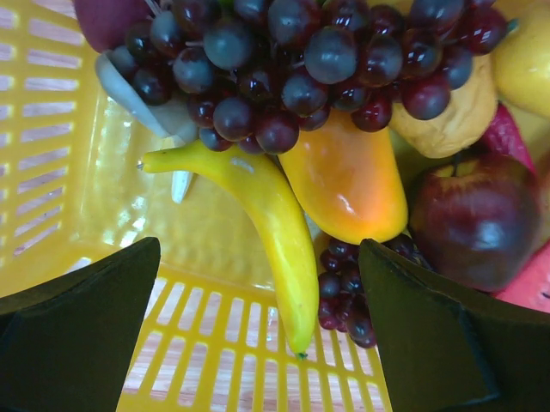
In the camera image, if the gripper moves a little to the right, is it moving away from or toward the red apple?
toward
Should someone who says the orange fruit seen at column 348, row 176 appears left of the gripper in the wrist camera view be corrected?
yes
Which side of the image is free of the red apple, left or right?
left
